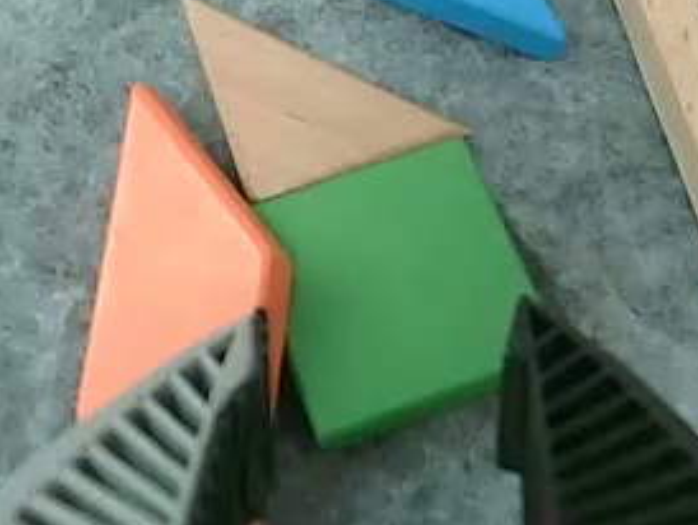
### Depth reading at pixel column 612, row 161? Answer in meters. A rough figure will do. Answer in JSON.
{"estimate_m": 0.17}

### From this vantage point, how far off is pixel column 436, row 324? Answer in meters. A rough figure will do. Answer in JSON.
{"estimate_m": 0.15}

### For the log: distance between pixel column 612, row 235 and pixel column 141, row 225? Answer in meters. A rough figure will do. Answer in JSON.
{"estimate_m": 0.07}

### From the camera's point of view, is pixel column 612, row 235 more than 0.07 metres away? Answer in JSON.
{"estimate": true}

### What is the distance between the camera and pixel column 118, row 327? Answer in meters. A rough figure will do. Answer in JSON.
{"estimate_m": 0.15}

